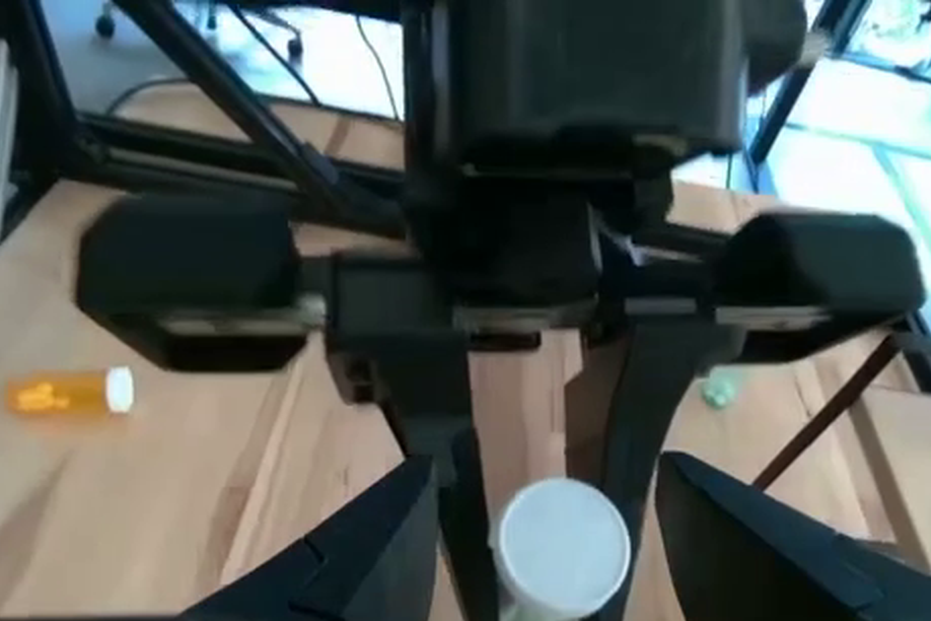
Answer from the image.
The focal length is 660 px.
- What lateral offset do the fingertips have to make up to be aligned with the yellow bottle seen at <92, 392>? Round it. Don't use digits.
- left: twenty-five centimetres
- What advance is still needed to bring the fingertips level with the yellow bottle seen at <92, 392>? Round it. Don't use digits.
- twenty-six centimetres
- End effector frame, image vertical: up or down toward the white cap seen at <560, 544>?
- down
